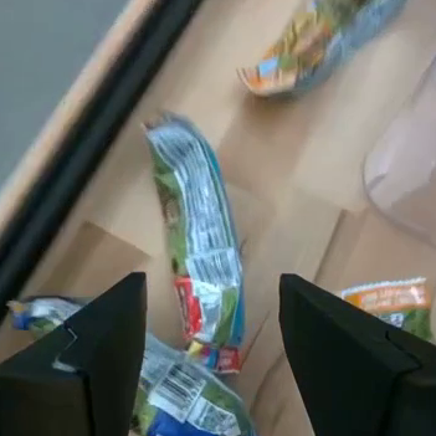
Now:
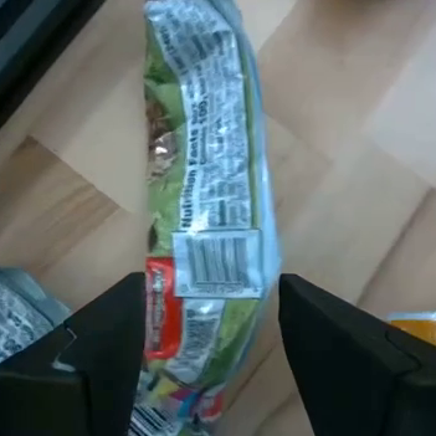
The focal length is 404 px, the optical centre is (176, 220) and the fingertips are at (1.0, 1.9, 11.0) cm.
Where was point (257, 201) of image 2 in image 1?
[229, 229]
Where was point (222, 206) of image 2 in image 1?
[209, 236]
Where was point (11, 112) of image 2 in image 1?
[74, 208]
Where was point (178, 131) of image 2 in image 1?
[178, 199]
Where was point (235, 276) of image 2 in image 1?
[224, 276]
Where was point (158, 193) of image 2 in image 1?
[173, 238]
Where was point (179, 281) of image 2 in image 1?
[194, 286]
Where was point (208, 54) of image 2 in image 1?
[186, 154]
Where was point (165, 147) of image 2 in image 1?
[172, 210]
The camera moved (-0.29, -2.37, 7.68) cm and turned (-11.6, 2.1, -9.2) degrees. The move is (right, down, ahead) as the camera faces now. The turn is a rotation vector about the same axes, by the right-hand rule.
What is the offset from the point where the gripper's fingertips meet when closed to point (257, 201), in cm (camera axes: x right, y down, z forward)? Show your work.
Match in image 1: (229, 229)
Lens distortion: small
With the camera's turn undone = (229, 229) rotated by (11.6, -2.1, 9.2) degrees = (219, 154)
Shift in y = 154 − 201 = -47 px
Pixels from centre = 154 − 220 = -66 px
Depth = (focal length × move down − pixels from centre × move ahead) ÷ shift = (404 × (-2.37) − (-66) × 7.68) ÷ (-47) = (-957.48 − (-506.88)) ÷ (-47) = -450.6 ÷ (-47) = 9.6 cm
Right of the camera = (x − centre x) × depth ÷ focal length = (257 − 176) × 9.6 ÷ 404 = 1.9 cm
Down from the camera = (y − centre y) × depth ÷ focal length = (201 − 220) × 9.6 ÷ 404 = -0.5 cm
Offset = (right, down, depth) − fingertips = (1.9, -0.5, 9.6) − (1.0, 1.9, 11.0) = (0.9, -2.4, -1.4) cm
Between the fingers? no
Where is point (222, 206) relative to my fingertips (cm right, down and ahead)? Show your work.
Match in image 1: (209, 236)
Lens distortion: small
With the camera's turn undone = (209, 236) rotated by (11.6, -2.1, 9.2) degrees = (198, 158)
Shift in y = 158 − 206 = -48 px
Pixels from centre = 158 − 220 = -62 px
Depth = (focal length × move down − pixels from centre × move ahead) ÷ shift = (404 × (-2.37) − (-62) × 7.68) ÷ (-48) = (-957.48 − (-476.16)) ÷ (-48) = -481.32 ÷ (-48) = 10.0 cm
Right of the camera = (x − centre x) × depth ÷ focal length = (222 − 176) × 10.0 ÷ 404 = 1.1 cm
Down from the camera = (y − centre y) × depth ÷ focal length = (206 − 220) × 10.0 ÷ 404 = -0.3 cm
Offset = (right, down, depth) − fingertips = (1.1, -0.3, 10.0) − (1.0, 1.9, 11.0) = (0.1, -2.2, -1.0) cm
Between the fingers? no
